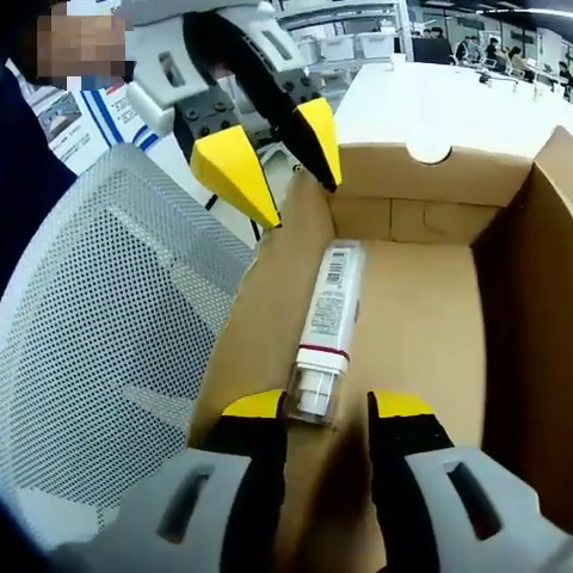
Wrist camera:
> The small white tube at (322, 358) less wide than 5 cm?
Yes
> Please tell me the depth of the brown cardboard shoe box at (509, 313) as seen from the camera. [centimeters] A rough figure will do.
Approximately 14 cm
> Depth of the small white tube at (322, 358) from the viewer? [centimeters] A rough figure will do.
Approximately 13 cm
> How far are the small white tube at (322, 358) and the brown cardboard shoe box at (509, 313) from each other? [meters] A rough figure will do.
Approximately 0.13 m
